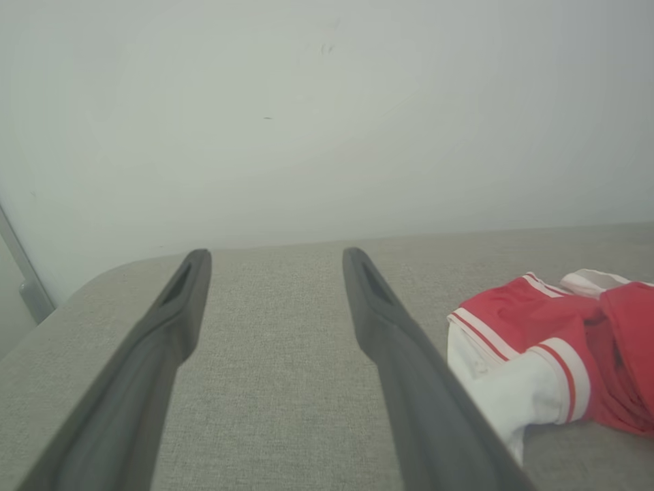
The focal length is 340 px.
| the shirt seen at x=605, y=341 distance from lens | 0.21 metres |
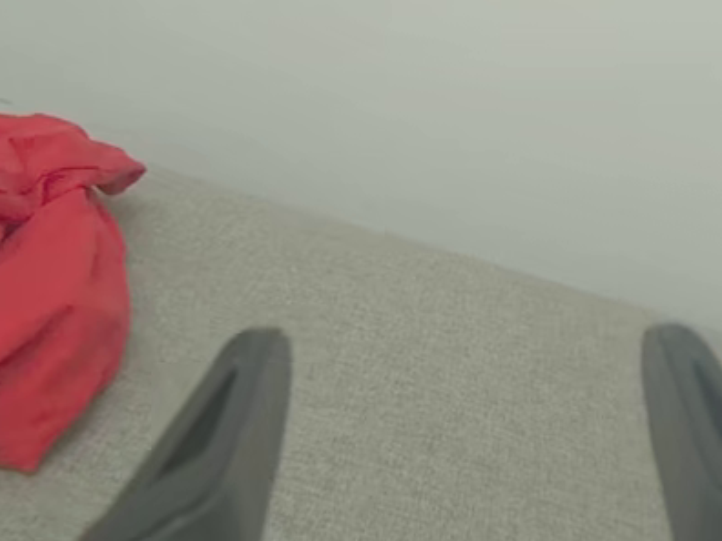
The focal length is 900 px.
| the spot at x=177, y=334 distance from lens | 0.36 metres |
